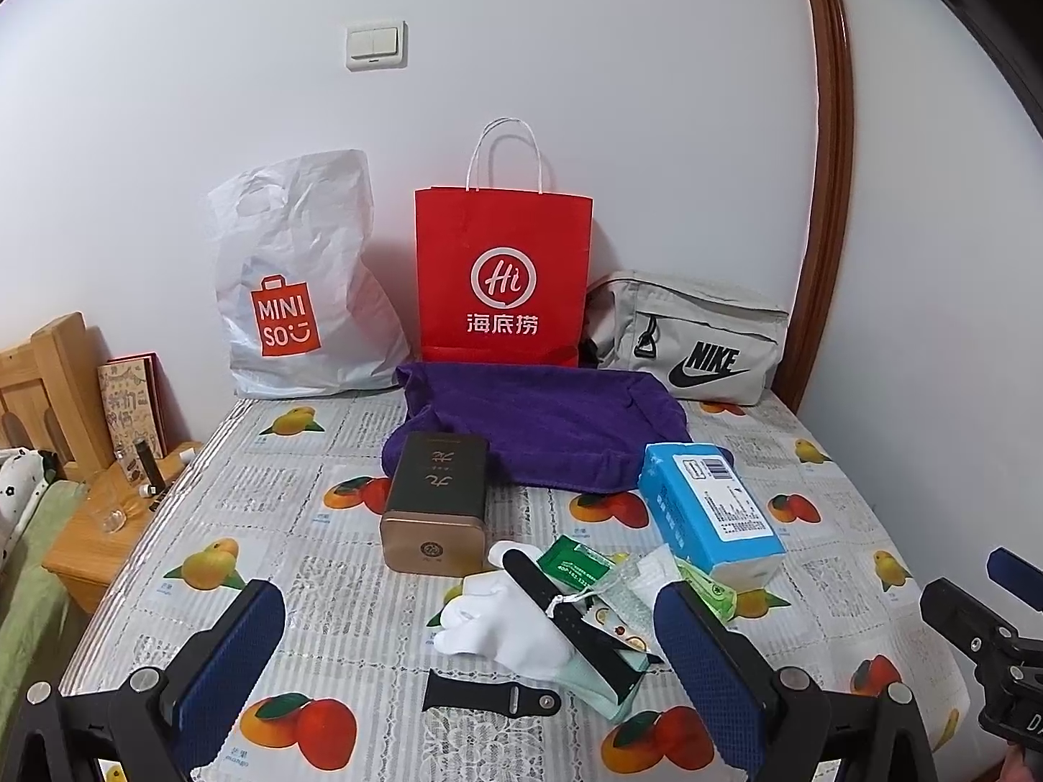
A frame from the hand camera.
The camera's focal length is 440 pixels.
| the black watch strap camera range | 10.6 in |
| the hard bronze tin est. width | 3.0 in |
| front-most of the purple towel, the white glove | the white glove |
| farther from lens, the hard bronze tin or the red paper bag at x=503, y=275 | the red paper bag |
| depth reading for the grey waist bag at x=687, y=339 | 22.4 in |
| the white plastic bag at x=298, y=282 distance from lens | 18.1 in |
